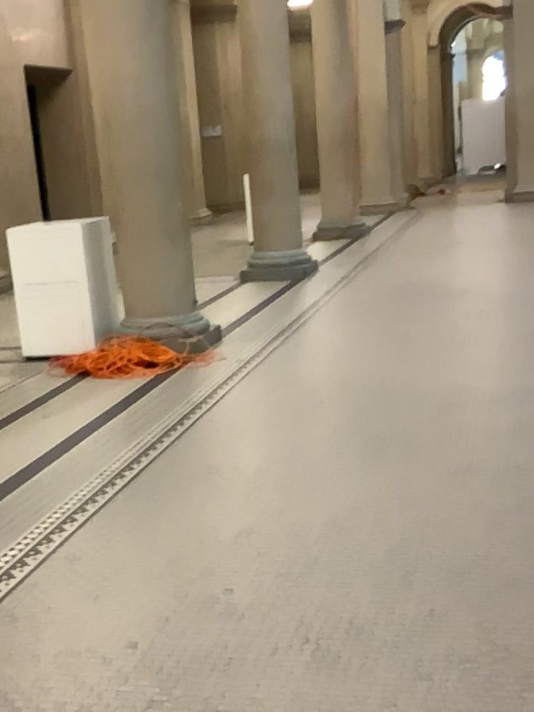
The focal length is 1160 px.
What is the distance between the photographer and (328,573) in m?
3.95

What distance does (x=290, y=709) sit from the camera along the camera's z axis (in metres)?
3.05

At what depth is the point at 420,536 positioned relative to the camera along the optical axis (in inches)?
167

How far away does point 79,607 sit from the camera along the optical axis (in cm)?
382

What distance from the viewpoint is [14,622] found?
12.2ft

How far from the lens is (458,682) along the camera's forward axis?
123 inches
